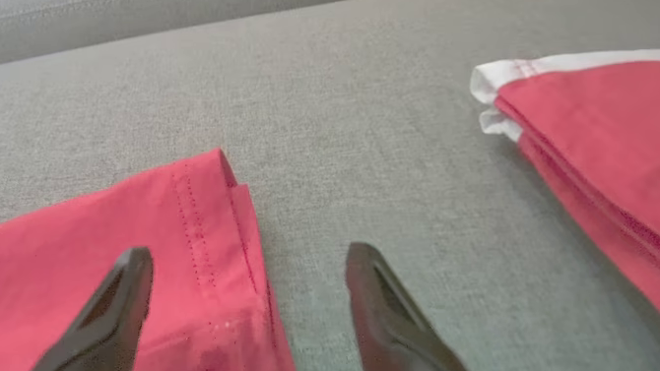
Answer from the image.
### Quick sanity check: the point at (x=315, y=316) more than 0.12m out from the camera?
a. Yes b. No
a

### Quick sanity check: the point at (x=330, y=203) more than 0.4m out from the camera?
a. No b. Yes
a

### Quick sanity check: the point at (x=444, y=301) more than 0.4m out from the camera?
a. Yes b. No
b

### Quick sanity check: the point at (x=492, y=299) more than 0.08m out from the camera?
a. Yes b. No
a

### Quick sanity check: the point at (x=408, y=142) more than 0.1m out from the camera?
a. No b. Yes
b

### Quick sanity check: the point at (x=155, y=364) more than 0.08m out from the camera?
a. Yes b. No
a

